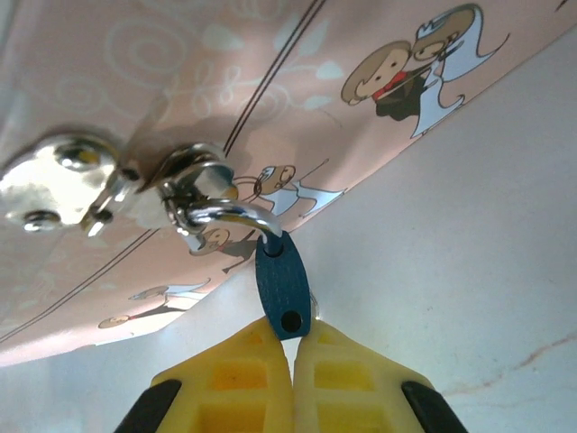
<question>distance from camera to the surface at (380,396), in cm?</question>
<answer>6.4 centimetres.</answer>
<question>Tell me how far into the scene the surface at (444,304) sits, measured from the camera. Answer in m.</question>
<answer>0.088 metres.</answer>
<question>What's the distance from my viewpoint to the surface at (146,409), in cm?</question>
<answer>6.0 centimetres.</answer>
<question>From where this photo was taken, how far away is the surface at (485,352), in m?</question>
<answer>0.082 metres.</answer>
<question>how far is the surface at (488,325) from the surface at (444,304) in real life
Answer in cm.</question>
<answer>1.0 centimetres.</answer>
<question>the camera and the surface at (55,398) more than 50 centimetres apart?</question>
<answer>No.</answer>
